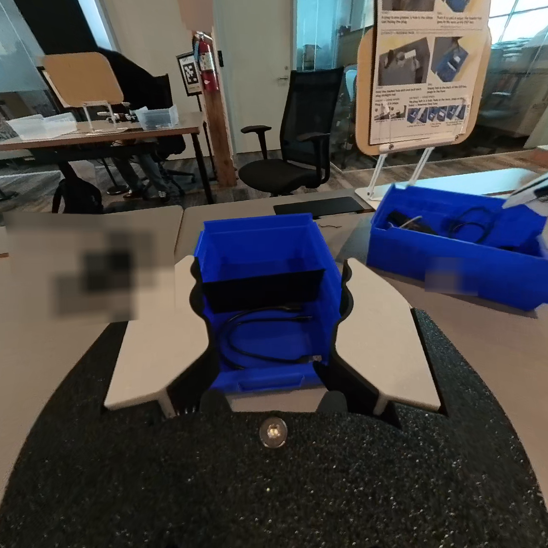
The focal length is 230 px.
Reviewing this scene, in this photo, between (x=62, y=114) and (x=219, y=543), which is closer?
(x=219, y=543)

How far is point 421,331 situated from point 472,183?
3.210ft

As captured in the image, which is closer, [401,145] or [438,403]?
[438,403]

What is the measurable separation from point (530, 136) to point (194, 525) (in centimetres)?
499.8

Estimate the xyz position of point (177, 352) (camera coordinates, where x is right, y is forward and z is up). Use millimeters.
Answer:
(-29, 70, -24)

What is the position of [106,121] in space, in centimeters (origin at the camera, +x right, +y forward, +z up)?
(-114.4, 157.3, 104.4)

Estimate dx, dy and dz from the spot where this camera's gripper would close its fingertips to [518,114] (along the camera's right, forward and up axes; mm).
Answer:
(3223, 2884, 2092)

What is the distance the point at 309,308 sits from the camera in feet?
1.307

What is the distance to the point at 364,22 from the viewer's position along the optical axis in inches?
115.54

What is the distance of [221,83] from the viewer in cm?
284.5

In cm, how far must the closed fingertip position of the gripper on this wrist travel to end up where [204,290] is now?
23.5

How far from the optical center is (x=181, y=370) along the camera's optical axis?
0.211 feet

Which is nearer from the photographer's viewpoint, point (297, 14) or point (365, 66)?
point (365, 66)

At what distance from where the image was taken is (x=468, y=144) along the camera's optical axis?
323.8cm

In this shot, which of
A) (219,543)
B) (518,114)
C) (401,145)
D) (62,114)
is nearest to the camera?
(219,543)

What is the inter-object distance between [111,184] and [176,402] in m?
3.694

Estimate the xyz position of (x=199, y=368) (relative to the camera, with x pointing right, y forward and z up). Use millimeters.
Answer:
(-22, 67, -28)

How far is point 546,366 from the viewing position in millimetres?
312

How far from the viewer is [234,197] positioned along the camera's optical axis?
2.412m

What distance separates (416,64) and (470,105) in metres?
0.193

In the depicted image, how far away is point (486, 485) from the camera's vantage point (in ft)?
0.146

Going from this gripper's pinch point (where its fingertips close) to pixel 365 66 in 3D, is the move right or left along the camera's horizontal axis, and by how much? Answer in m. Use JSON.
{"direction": "right", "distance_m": 0.193}

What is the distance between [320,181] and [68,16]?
1567mm

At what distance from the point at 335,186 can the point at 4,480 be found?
9.019 ft

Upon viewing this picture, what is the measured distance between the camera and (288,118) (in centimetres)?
171.7

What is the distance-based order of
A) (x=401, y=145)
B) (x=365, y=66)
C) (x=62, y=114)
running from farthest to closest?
(x=62, y=114), (x=401, y=145), (x=365, y=66)

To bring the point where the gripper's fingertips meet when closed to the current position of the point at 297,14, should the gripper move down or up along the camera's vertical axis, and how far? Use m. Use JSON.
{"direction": "up", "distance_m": 3.171}
